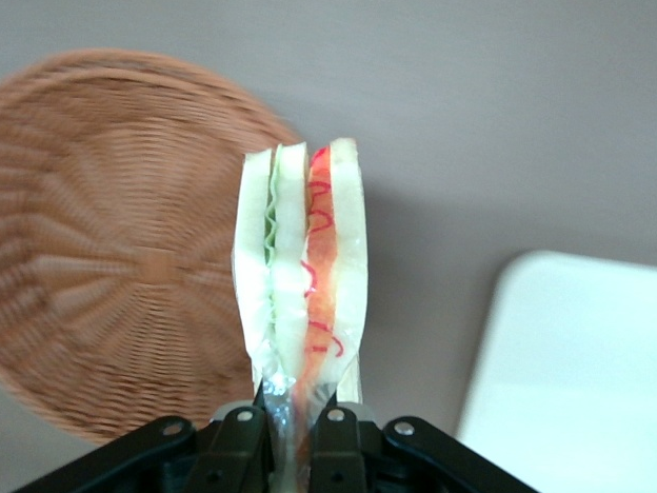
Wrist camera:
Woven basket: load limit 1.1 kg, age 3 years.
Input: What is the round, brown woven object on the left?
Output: It is a wicker basket.
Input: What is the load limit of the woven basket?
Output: 1.1 kg
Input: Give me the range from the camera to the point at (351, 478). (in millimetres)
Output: 85 millimeters.
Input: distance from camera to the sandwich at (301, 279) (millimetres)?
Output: 135 millimeters.
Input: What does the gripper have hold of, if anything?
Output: It is holding a sandwich in clear plastic wrap.
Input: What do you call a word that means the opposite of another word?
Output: It is called an antonym.
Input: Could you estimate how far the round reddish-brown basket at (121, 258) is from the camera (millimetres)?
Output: 324 millimeters.
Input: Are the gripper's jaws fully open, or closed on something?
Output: The jaws are closed on something.
